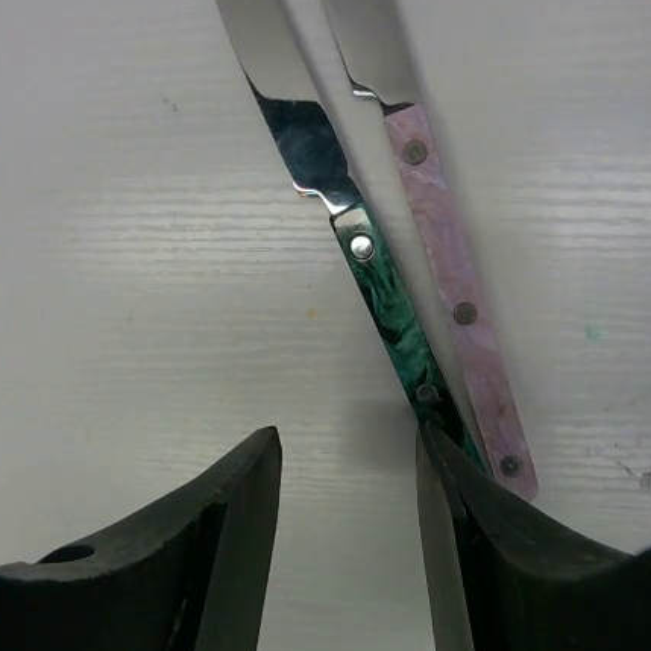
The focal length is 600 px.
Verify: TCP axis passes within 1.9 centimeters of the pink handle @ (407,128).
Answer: no
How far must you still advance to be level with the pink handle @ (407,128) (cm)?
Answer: ~7 centimeters
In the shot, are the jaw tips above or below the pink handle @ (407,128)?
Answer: below
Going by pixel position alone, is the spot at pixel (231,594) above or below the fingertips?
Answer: below
